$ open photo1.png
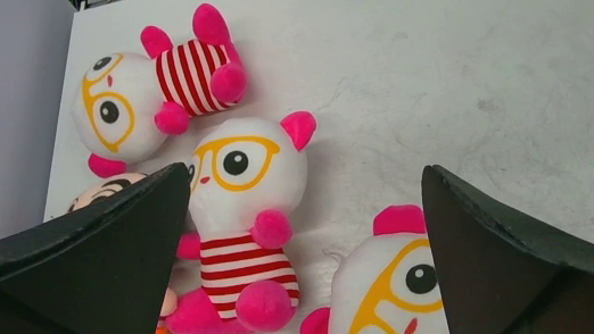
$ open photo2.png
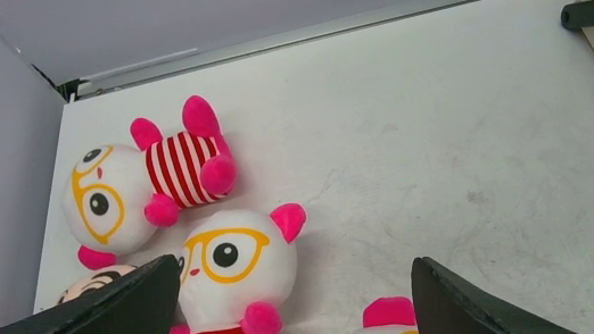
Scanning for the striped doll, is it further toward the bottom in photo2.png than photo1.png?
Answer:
yes
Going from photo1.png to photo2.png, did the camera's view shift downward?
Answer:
no
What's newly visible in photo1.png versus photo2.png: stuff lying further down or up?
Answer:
down
